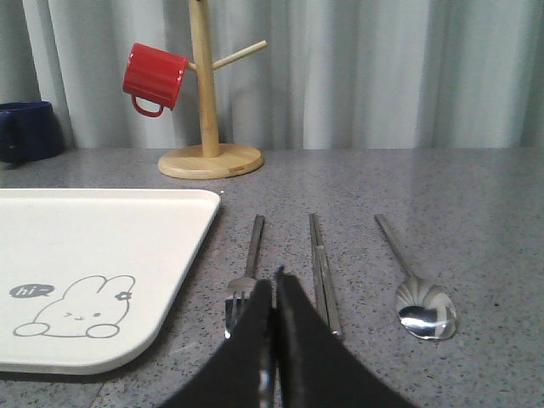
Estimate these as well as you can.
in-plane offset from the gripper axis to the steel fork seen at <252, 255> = left by 2 cm and down by 10 cm
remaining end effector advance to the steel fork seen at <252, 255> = 21 cm
